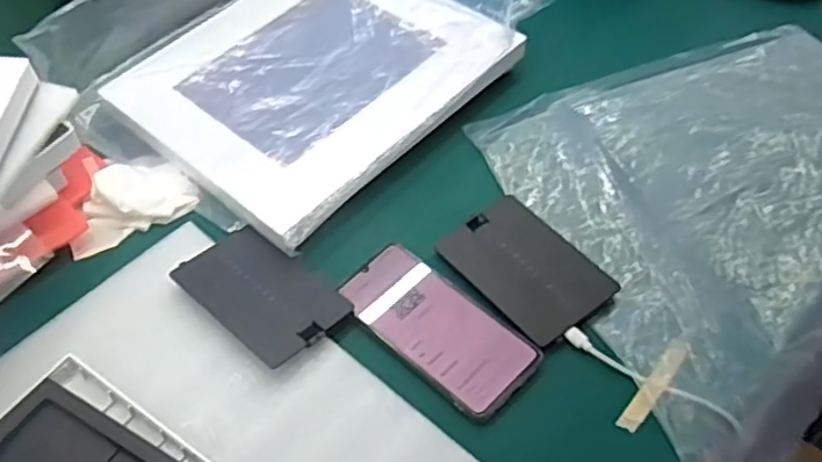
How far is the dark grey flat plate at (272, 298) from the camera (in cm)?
52.3
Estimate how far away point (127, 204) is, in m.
0.574
